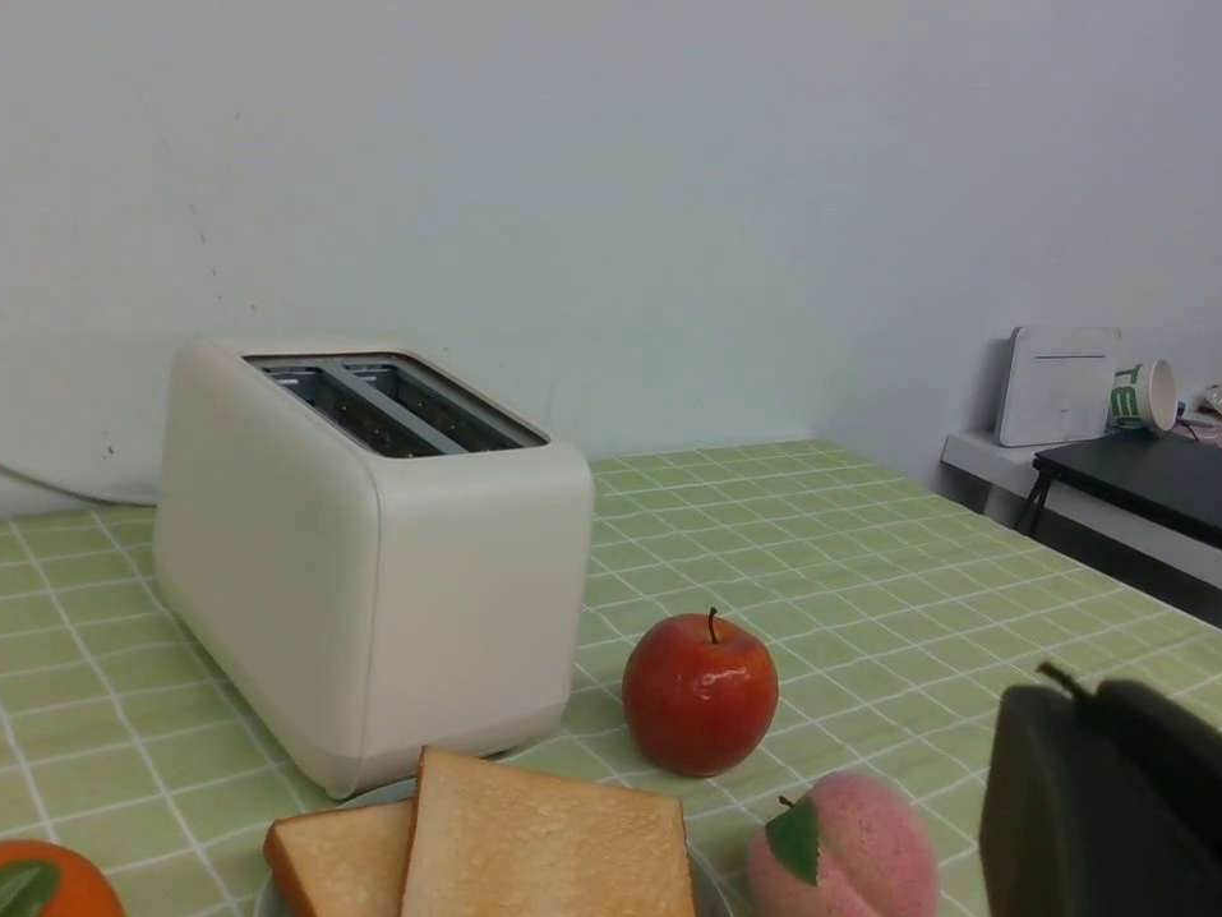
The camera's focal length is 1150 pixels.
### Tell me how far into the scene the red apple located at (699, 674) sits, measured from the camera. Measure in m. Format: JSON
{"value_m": 0.567}

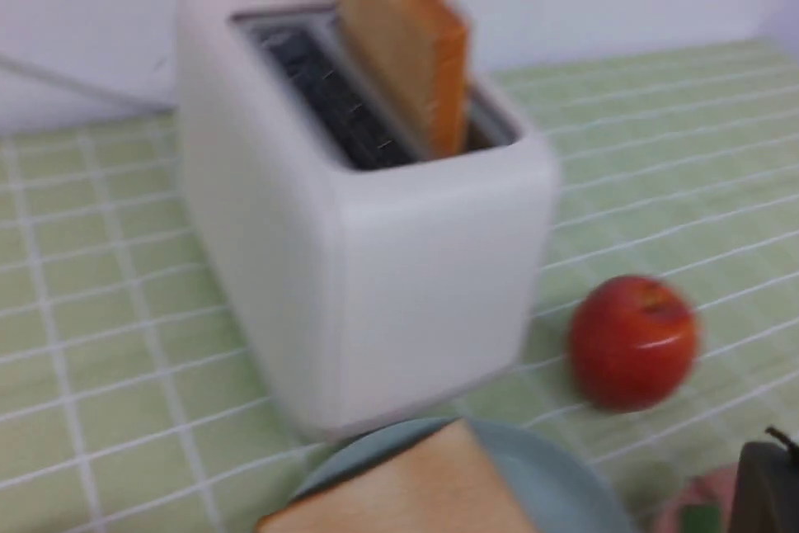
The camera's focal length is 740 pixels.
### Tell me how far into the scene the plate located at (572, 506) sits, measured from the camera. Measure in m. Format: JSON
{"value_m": 0.411}

